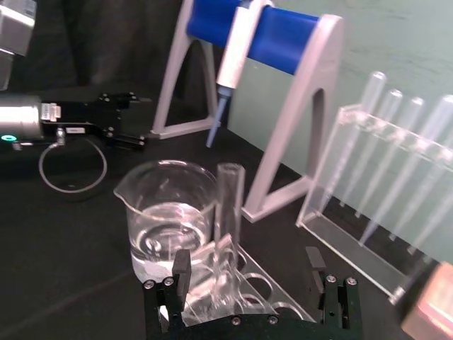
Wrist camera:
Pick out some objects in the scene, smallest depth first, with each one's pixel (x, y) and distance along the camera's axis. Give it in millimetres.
- clear plastic pipette: [437, 122]; 262 mm
- clear plastic pipette: [436, 171]; 275 mm
- clear plastic pipette: [413, 109]; 275 mm
- clear plastic pipette: [392, 100]; 289 mm
- clear test tube: [392, 100]; 289 mm
- clear test tube: [374, 87]; 299 mm
- clear plastic pipette: [373, 91]; 301 mm
- glass beaker: [170, 205]; 338 mm
- white and blue pipette: [247, 15]; 357 mm
- clear acrylic rack: [380, 195]; 722 mm

